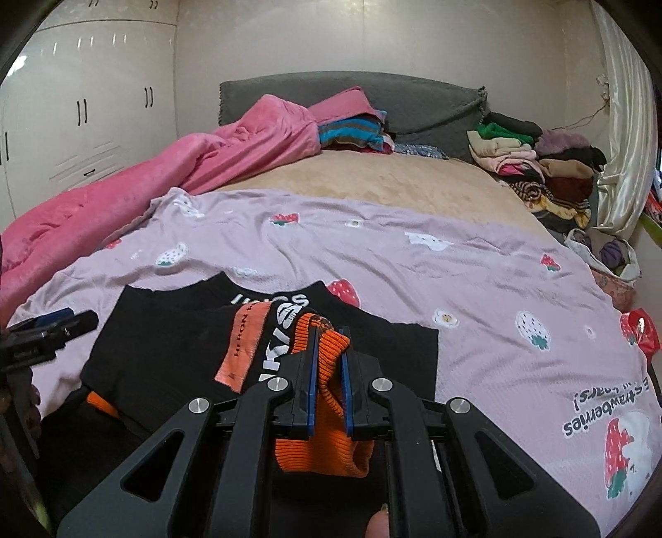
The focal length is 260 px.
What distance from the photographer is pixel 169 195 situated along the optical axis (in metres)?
0.59

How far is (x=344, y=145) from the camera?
1.44 meters

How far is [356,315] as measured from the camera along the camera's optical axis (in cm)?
28.4

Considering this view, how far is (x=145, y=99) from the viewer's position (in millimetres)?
1533

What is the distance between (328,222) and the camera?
517 mm

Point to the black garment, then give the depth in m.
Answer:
(174, 356), 0.219 m

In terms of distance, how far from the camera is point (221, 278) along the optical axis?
1.031ft

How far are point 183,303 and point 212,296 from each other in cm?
4.1

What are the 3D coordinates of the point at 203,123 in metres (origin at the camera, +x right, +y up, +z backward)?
(-1.265, 1.489, -2.016)

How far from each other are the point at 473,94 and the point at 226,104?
2.02 meters

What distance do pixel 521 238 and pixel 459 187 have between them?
0.50m

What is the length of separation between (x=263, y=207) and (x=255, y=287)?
285mm

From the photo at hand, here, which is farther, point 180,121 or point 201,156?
point 180,121

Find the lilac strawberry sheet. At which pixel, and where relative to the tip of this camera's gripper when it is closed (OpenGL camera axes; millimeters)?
(414,269), offset (131, 40, -247)

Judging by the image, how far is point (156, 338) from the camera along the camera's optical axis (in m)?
0.23

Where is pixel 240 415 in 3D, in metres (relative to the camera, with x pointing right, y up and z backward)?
(-0.025, -0.040, -0.060)

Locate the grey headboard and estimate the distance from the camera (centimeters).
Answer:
(403, 97), 148.1 centimeters

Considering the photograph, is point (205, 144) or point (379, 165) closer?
point (205, 144)

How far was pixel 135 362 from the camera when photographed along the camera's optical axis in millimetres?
198

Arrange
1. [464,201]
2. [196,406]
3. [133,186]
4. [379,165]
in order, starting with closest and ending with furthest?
[196,406], [133,186], [464,201], [379,165]
